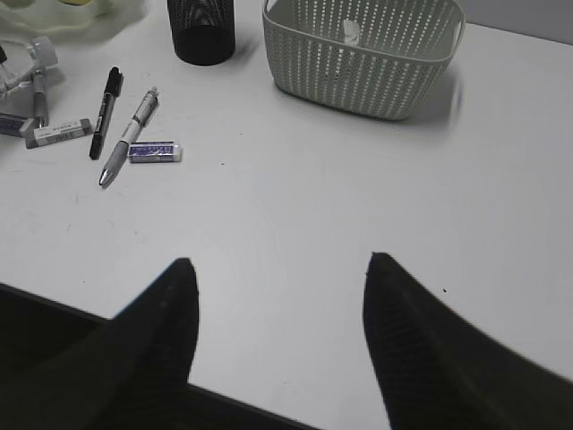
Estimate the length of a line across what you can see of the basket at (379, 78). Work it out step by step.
Actual size ≈ 18.7 cm
Edge pixels: (268, 60), (450, 60)
Apparent size = 450 - 268 = 182 px
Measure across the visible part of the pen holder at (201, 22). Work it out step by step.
Actual size ≈ 7.2 cm
Edge pixels: (172, 32), (234, 32)
Apparent size = 234 - 172 = 62 px
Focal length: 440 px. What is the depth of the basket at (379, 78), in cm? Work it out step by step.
Depth = focal length · actual size / apparent size = 440 · 18.7 / 182 = 45.2 cm
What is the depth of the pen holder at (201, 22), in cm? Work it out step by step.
Depth = focal length · actual size / apparent size = 440 · 7.2 / 62 = 51.1 cm
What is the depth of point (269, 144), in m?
0.46
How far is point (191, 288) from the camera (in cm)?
10.9
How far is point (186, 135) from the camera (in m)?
0.46
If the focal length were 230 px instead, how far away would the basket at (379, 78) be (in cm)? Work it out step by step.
Depth = focal length · actual size / apparent size = 230 · 18.7 / 182 = 23.6 cm
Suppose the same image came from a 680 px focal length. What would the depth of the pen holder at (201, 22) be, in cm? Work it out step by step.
Depth = focal length · actual size / apparent size = 680 · 7.2 / 62 = 79.0 cm
